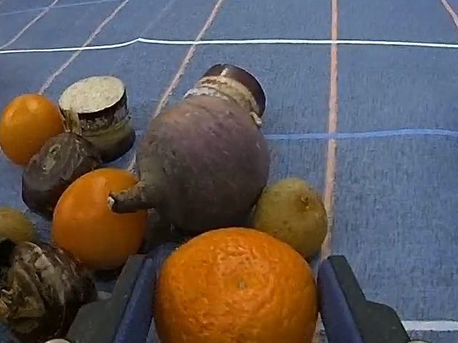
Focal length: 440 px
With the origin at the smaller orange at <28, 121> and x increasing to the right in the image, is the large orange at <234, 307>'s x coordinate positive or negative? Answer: positive
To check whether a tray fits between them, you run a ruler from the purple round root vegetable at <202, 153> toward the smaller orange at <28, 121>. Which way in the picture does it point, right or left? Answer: left
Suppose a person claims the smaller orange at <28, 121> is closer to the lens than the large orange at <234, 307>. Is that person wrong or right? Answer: wrong
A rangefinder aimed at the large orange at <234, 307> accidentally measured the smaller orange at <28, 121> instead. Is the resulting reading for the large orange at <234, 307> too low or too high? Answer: too high
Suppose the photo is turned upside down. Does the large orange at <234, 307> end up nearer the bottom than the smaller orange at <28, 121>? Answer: no
